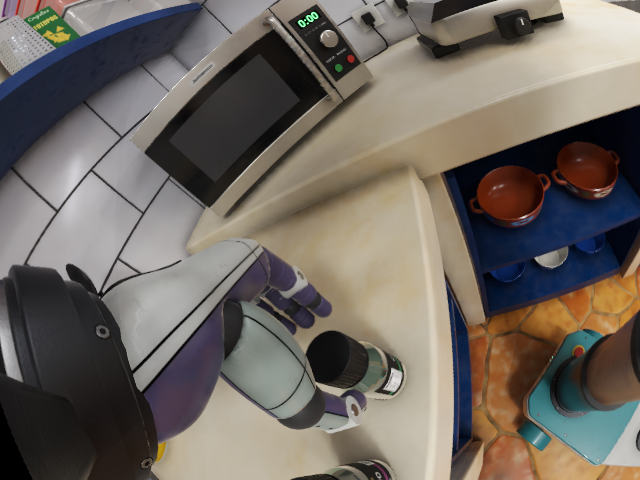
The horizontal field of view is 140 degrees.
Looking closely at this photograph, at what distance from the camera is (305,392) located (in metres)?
0.083

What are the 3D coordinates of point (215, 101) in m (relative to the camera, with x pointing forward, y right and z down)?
(0.434, -0.205, -0.271)

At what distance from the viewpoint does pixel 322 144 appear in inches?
19.07

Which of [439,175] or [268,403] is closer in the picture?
[268,403]

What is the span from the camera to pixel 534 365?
67.3cm

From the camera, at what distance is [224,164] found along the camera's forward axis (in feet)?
1.649

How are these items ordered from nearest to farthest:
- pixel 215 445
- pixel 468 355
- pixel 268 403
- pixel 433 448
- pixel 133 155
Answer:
pixel 268 403
pixel 433 448
pixel 215 445
pixel 133 155
pixel 468 355

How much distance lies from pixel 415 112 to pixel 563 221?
0.624 m

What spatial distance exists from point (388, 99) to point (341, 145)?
0.140 m

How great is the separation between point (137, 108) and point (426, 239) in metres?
0.877

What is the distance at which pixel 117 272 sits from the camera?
1.610 ft

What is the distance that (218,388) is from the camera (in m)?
0.341

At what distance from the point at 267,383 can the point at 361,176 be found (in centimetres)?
37.3

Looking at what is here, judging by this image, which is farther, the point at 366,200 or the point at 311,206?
the point at 311,206

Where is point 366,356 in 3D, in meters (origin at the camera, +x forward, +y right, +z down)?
(0.166, 0.032, 0.080)

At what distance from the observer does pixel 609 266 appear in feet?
1.869

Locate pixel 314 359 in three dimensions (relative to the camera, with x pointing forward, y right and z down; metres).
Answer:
(0.162, -0.004, 0.080)

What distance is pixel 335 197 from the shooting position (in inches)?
17.41

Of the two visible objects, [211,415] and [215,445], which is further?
[211,415]

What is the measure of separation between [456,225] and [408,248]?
0.285m

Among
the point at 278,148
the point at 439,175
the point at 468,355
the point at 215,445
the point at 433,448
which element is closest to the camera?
the point at 433,448

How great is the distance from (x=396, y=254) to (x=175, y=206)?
648mm

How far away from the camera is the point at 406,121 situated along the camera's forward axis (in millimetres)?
355
